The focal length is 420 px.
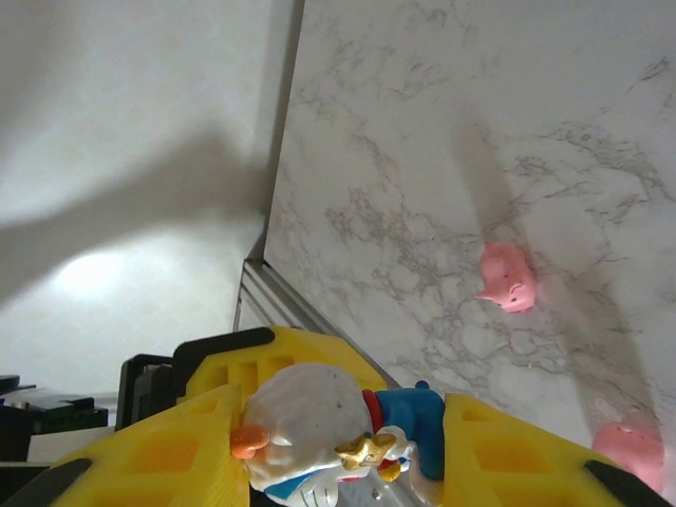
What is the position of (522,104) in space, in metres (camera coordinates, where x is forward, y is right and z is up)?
(0.283, 0.127, 0.105)

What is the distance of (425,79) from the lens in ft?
1.190

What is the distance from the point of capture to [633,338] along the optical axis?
224 millimetres

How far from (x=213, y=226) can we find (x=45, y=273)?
24.2 cm

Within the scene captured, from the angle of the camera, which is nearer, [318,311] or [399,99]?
[399,99]

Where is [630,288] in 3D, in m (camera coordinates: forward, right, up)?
(0.226, 0.160, -0.018)

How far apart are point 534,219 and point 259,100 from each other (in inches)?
19.85

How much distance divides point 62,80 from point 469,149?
50.6 cm

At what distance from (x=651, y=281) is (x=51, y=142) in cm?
64.0

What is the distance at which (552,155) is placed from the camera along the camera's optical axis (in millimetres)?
265

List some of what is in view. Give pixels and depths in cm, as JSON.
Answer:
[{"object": "whitish-blue toy", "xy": [318, 417], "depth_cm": 7.9}]

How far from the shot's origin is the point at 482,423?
0.075 m

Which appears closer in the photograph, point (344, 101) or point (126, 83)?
point (344, 101)

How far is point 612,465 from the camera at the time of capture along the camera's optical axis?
62 mm

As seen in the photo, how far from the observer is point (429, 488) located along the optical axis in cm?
7.9

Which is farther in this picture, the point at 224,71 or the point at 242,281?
the point at 242,281

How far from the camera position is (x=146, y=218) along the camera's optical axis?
62.3 cm

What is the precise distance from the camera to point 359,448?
76mm
